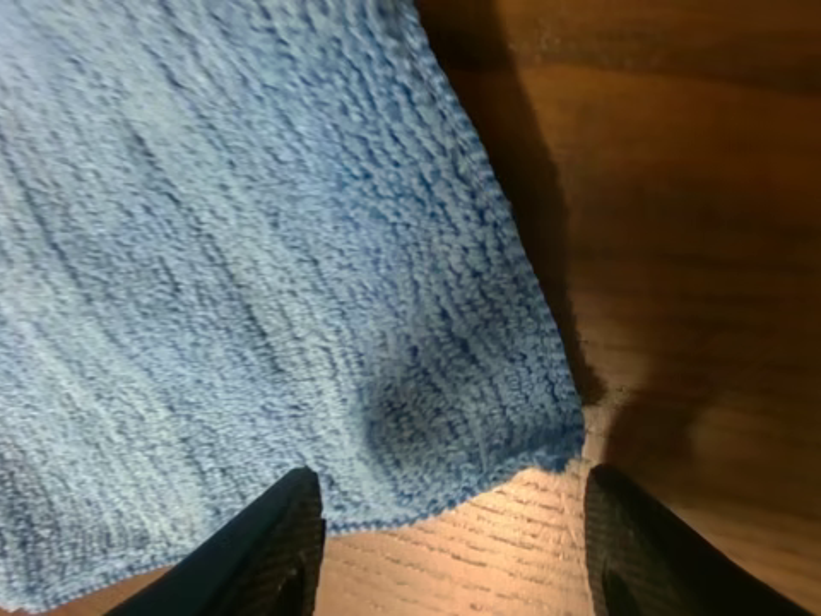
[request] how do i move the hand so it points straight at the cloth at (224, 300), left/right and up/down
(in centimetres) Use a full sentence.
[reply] Pointing the fingers straight at the cloth at (224, 300) calls for a shift of 4.6 centimeters to the left and 2.5 centimeters up.
